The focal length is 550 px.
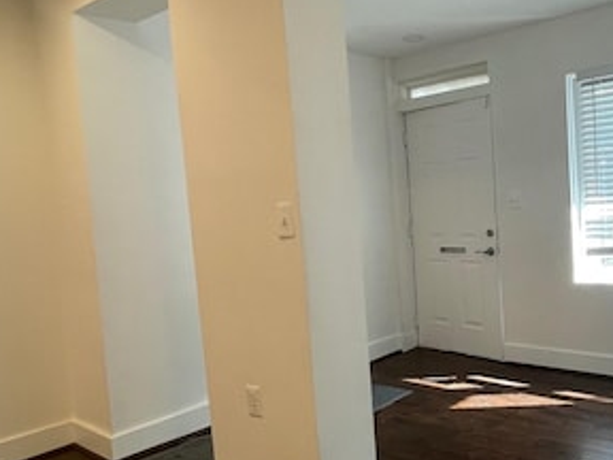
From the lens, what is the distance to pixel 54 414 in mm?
3573

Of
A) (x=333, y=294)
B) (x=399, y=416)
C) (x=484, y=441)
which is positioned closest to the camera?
(x=333, y=294)

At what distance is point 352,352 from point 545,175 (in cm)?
233

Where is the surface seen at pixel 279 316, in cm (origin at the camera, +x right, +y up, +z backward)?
(-7, -33, -219)

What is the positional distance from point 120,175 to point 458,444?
2303 mm

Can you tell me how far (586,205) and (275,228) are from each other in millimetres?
2529

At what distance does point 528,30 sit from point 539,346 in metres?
2.31

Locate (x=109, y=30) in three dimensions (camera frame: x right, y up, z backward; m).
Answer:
(-0.95, 1.03, -3.26)

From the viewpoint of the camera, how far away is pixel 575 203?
3.60 metres

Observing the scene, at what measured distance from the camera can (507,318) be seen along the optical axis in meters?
4.04

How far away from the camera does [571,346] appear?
3648 mm

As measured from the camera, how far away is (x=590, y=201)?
3563mm

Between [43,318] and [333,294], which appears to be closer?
[333,294]

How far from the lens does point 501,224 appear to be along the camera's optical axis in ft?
13.3

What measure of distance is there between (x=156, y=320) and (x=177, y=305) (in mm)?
149

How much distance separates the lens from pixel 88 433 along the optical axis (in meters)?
3.43

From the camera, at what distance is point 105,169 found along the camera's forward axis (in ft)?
10.7

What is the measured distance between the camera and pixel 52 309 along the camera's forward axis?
3.57 m

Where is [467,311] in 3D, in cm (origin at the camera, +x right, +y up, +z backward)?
(137, -69, -440)

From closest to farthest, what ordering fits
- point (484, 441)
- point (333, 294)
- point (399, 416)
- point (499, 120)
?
point (333, 294), point (484, 441), point (399, 416), point (499, 120)

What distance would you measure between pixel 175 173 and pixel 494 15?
2299 millimetres

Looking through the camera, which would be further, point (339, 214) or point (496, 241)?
point (496, 241)

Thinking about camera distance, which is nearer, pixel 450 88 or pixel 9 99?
pixel 9 99
